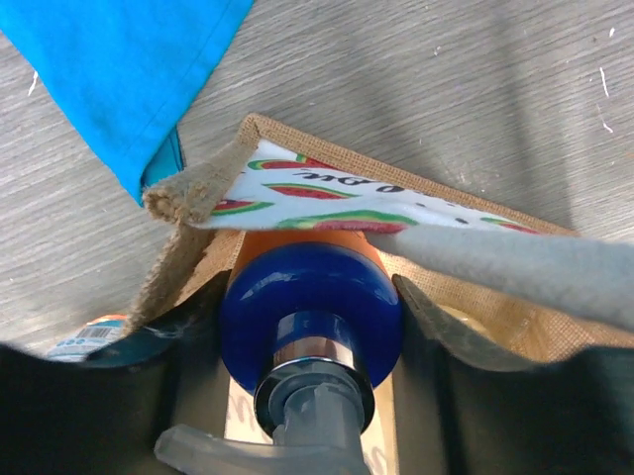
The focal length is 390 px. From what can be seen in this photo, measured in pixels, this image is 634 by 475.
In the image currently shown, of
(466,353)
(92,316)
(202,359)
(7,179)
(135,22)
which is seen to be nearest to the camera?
(466,353)

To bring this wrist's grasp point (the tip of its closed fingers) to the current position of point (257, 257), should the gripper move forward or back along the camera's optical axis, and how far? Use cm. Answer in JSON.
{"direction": "back", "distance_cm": 3.4}

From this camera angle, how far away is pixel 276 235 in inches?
4.92

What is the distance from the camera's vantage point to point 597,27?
0.20m

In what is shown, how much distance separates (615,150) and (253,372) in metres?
0.24

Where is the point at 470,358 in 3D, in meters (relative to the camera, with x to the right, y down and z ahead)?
(0.028, 0.022, 0.072)

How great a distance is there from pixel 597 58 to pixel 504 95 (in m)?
0.05

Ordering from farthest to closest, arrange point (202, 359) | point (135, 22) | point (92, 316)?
point (92, 316) → point (135, 22) → point (202, 359)

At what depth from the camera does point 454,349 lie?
0.08m

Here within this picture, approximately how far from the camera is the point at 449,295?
262 mm

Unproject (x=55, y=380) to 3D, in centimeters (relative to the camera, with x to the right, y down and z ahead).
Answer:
(-3.1, 1.7, 4.5)

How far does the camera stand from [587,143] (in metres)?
0.23

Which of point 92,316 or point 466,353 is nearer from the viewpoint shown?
point 466,353

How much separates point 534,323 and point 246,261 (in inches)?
8.33

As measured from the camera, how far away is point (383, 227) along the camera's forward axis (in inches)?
3.89

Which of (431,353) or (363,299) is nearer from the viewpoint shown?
(431,353)

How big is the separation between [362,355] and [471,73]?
0.18 m

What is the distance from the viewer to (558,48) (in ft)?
0.68

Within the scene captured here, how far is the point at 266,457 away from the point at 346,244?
0.213 ft

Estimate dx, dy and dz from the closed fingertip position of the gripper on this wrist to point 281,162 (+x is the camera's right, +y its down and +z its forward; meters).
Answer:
(-0.016, -0.055, 0.046)

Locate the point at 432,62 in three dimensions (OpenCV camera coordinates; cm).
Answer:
(6.2, -9.5, 20.8)

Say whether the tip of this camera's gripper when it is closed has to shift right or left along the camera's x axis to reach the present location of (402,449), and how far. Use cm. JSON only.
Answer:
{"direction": "right", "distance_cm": 2.7}

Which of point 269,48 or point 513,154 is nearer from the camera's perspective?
point 269,48

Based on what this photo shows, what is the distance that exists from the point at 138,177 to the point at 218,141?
1.91 inches

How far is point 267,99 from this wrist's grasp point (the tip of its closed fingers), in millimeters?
116

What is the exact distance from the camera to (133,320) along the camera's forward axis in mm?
99

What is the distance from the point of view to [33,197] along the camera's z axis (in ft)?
0.76
